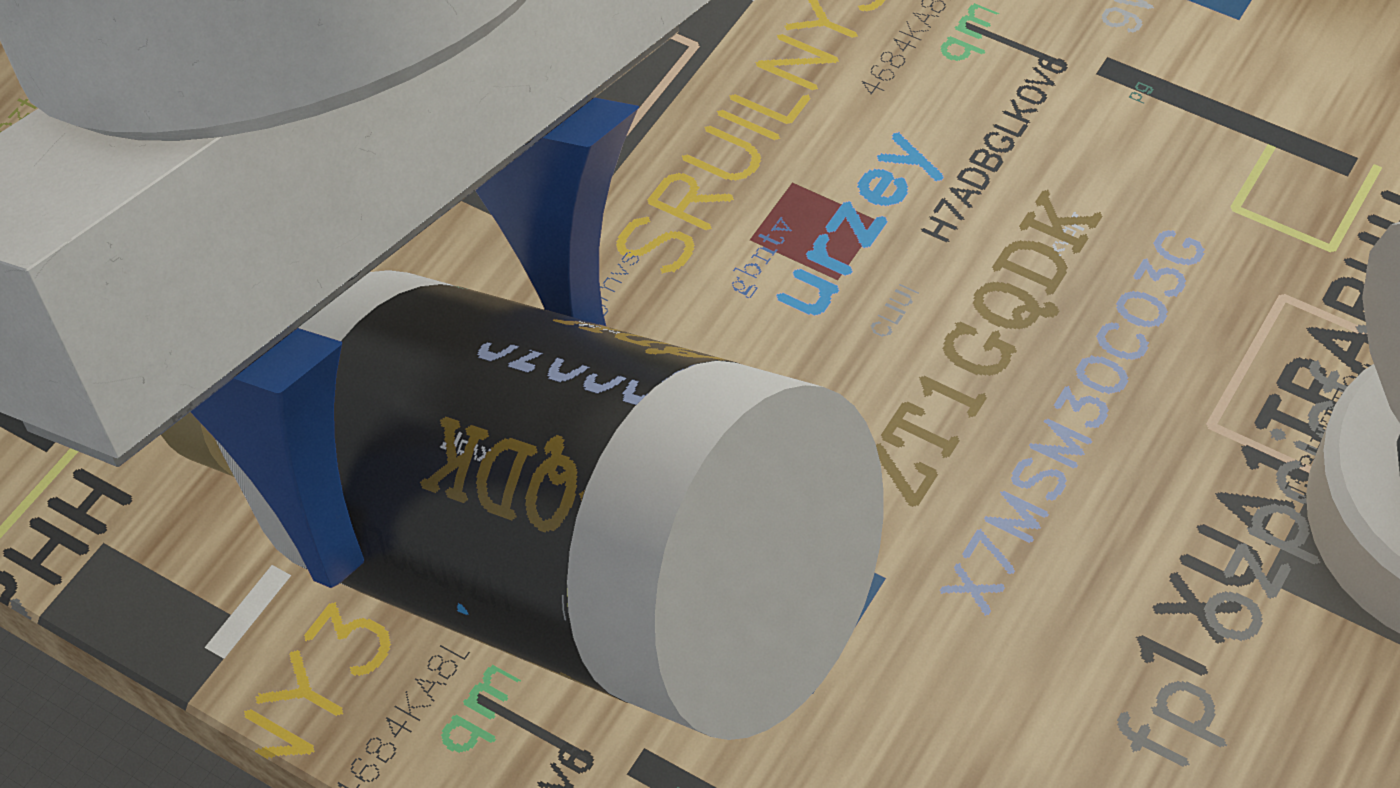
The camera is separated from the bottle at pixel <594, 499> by 10.9 inches.
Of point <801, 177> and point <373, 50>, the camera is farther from point <801, 177>.
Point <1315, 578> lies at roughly 27.9 inches from the camera.
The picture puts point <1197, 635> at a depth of 27.5 inches.
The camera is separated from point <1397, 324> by 25.0 inches.
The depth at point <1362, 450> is 27.4 inches.
